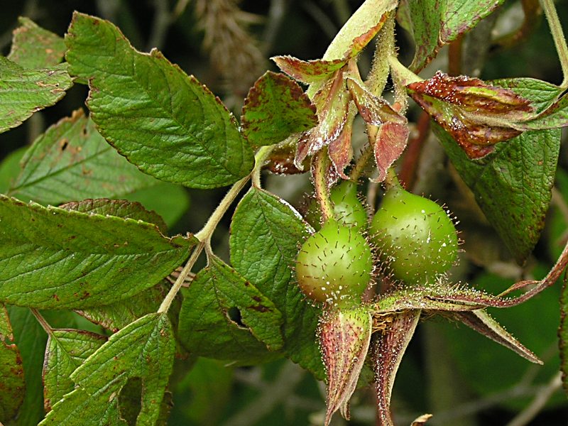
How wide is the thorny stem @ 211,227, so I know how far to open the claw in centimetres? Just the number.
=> 0.2
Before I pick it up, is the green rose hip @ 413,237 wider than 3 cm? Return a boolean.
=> false
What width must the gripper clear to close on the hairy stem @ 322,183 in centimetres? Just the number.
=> 0.2
